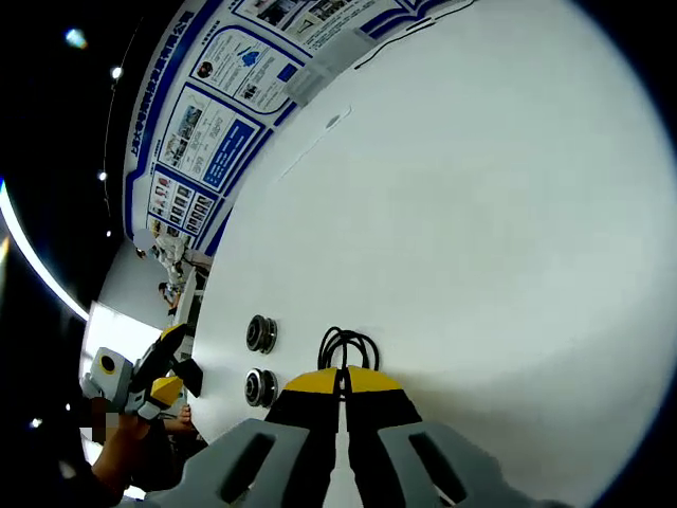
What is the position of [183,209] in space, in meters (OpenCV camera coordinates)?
(-2.274, -0.765, 2.549)

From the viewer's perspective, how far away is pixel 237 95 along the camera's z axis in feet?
4.869

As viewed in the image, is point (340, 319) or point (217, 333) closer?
point (340, 319)

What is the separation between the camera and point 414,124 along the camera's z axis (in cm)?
19.1

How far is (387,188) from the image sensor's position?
183 mm

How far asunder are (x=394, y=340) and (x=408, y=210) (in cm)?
9.1

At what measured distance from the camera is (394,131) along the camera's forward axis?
21.2 centimetres

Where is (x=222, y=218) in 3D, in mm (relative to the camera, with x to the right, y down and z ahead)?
(-1704, -625, 2816)

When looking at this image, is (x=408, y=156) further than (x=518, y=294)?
Yes

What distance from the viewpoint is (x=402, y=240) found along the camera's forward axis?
0.490 feet

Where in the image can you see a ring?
(254,334)

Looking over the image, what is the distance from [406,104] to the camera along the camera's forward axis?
218mm

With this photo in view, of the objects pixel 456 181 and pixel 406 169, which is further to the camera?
pixel 406 169

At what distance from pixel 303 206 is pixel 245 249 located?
21.5 centimetres

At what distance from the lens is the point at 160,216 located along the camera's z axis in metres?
2.566

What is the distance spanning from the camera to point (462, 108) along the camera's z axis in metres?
0.146

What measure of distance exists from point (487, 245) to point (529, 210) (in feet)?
0.110

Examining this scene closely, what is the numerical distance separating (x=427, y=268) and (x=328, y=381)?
0.084 m
